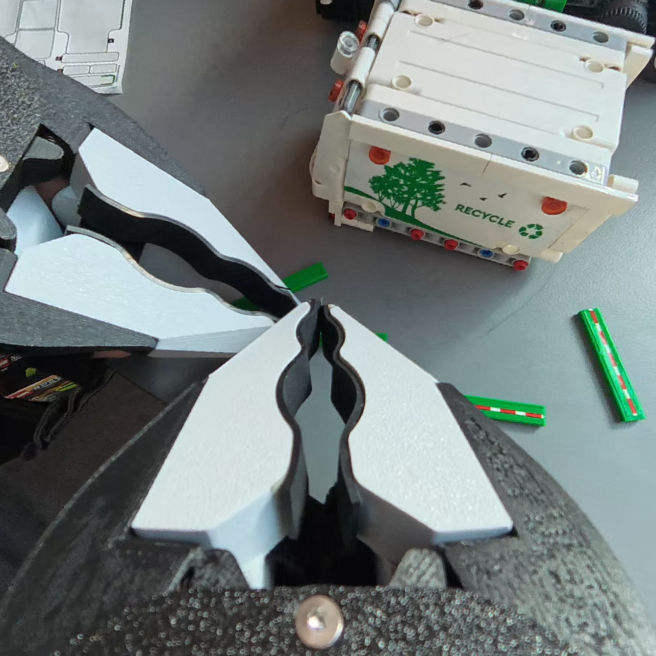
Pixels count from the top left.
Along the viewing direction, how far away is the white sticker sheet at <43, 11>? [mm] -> Approximately 271 mm
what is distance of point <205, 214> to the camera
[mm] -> Approximately 149 mm
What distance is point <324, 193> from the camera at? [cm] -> Approximately 18.2 cm
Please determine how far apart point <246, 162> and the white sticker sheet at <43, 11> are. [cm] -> Approximately 19.1 cm
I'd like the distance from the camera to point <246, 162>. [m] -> Approximately 0.220 m
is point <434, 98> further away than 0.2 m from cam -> No
